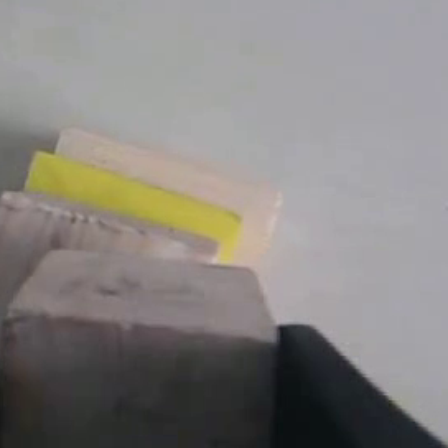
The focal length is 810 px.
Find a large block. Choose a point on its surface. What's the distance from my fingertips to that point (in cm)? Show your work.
Where the fingertips would meet: at (132, 394), depth ≈ 12.0 cm
Large block: at (137, 363), depth ≈ 10.7 cm
Ahead = object depth − fingertip depth = 10.7 − 12.0 = -1.3 cm
Right of the fingertips ≈ 0.0 cm
Down from the fingertips ≈ -0.8 cm
Total distance = √(ahead² + right² + down²) = √((-1.3)² + 0.0² + (-0.8)²) = 1.5 cm
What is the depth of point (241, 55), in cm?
35.4
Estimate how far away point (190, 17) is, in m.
0.358
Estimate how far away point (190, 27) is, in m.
0.358
